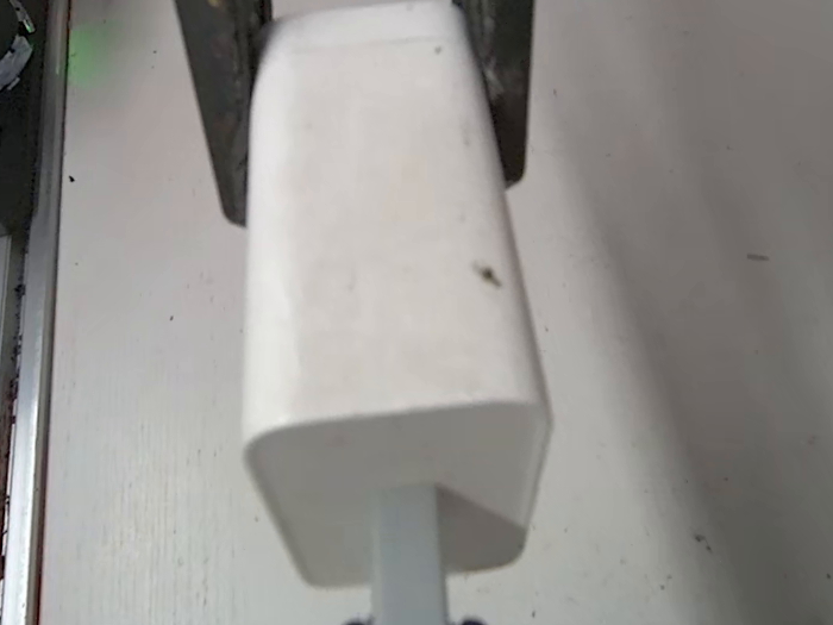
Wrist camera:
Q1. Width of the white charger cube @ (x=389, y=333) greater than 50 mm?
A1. no

